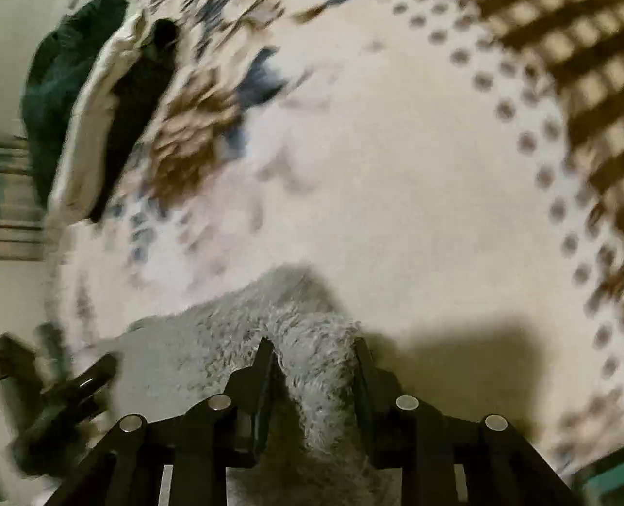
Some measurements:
Distance of point (154, 432) from the lens?
Answer:
61 millimeters
how far between point (138, 245) and point (426, 116)
Answer:
325 millimeters
If I'm looking through this camera, how far away is point (426, 116)?
Answer:
145 millimeters
Between point (253, 386) and point (138, 245), which is nearer the lens?
Answer:
point (253, 386)
